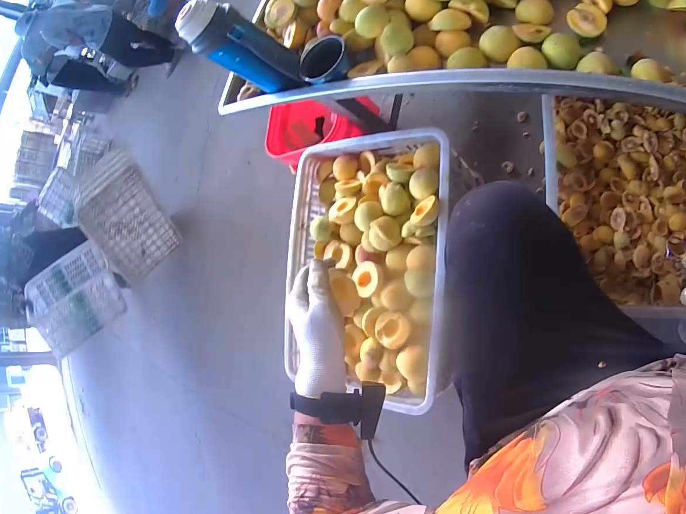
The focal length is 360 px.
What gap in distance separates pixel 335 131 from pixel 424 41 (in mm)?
334

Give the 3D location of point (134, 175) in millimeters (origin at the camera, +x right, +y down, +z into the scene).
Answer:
(-865, -325, 1256)

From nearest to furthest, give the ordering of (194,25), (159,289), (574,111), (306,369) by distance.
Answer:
(306,369), (194,25), (574,111), (159,289)

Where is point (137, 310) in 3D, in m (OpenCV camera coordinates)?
(-1.073, 0.256, 1.617)

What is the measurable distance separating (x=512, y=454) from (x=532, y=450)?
0.059ft

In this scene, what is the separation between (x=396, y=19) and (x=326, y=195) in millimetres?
423

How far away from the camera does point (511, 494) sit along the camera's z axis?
19.2 centimetres

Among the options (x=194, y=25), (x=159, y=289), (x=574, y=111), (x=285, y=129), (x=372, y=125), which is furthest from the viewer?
(x=159, y=289)

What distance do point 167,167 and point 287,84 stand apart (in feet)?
5.235

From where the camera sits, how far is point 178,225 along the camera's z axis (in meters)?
1.618

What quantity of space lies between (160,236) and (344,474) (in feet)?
4.787

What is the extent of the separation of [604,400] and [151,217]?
1610mm

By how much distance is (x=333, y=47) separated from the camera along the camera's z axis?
1.837 feet

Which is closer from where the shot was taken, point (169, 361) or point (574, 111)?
point (574, 111)

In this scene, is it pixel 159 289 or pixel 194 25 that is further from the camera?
pixel 159 289

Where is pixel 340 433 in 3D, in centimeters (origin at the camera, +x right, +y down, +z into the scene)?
(-1.0, 19.5, 36.5)

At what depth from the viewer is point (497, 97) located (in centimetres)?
80.7

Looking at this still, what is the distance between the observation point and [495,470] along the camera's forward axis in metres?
0.224

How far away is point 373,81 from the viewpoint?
0.486 m

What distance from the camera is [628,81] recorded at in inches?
11.01

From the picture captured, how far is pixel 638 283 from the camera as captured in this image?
43.4 cm

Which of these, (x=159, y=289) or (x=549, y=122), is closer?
(x=549, y=122)

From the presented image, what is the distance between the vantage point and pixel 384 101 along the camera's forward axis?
33.59 inches
